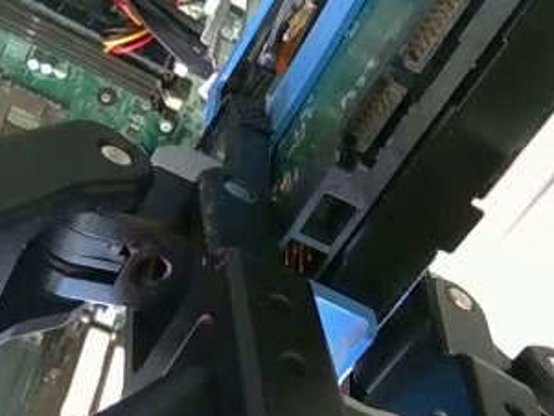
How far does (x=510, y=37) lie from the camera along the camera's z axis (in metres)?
0.103

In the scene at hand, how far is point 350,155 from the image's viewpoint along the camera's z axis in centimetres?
11.5

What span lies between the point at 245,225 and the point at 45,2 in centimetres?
31.6

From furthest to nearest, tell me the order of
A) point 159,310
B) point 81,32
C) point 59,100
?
point 59,100 → point 81,32 → point 159,310

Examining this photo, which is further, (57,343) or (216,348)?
(57,343)

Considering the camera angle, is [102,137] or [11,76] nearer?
[102,137]

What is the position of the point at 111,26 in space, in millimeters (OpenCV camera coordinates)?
(-80, -88, 354)

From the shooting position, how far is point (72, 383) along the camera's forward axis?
476mm

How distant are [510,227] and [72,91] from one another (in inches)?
11.71

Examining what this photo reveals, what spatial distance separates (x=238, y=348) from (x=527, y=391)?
0.144 feet

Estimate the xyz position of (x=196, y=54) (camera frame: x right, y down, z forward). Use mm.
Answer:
(-38, -72, 341)

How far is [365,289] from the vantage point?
12.5 cm

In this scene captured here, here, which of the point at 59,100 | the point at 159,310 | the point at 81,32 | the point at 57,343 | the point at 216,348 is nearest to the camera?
the point at 216,348

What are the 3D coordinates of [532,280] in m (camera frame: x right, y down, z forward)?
(0.180, 0.051, 0.518)

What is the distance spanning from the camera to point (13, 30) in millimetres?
401

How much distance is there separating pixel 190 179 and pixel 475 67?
0.165 feet

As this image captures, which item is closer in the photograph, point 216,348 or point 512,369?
point 216,348

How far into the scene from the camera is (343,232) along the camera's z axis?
0.121m

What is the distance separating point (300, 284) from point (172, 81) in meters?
0.329

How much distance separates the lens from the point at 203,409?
0.077 metres

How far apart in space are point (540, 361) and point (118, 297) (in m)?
0.067

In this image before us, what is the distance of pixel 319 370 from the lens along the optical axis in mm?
82

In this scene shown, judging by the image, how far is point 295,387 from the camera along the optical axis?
0.077m
